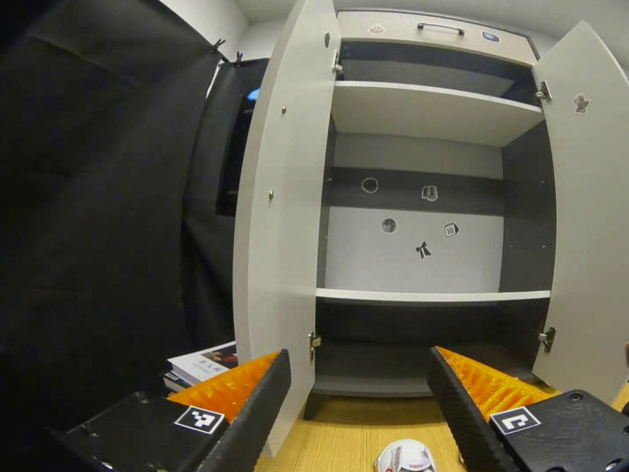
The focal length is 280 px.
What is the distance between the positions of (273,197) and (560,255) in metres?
0.511

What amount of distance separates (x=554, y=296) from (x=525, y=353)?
0.181m

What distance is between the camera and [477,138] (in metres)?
0.634

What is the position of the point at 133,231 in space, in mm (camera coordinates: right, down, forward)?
(-583, -14, 749)

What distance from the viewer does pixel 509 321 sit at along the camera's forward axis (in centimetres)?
54.4

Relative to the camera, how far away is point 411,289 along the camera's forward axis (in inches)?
27.91

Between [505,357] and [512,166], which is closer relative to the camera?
[505,357]

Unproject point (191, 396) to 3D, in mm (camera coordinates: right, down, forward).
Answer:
(-57, 77, 92)

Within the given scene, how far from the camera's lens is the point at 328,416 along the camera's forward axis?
490 millimetres

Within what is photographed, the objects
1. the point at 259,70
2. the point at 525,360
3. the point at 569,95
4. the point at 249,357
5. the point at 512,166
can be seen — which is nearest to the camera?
the point at 249,357

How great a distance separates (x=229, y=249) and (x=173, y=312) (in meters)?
0.333

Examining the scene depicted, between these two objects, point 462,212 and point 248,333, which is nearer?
point 248,333

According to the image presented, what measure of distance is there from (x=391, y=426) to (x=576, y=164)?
69.9cm

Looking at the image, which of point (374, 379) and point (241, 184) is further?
point (374, 379)

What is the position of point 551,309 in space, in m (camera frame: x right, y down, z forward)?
(0.442, 0.168, 0.371)

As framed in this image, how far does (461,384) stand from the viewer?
0.307ft

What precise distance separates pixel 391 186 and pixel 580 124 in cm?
51.5

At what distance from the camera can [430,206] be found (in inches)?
27.67

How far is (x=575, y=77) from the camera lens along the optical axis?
26.0 cm

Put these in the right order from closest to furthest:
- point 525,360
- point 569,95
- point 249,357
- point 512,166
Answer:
point 249,357 → point 569,95 → point 525,360 → point 512,166

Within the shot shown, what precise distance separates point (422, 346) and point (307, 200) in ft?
1.695

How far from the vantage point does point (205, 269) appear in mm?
937

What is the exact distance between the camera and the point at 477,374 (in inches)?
3.87
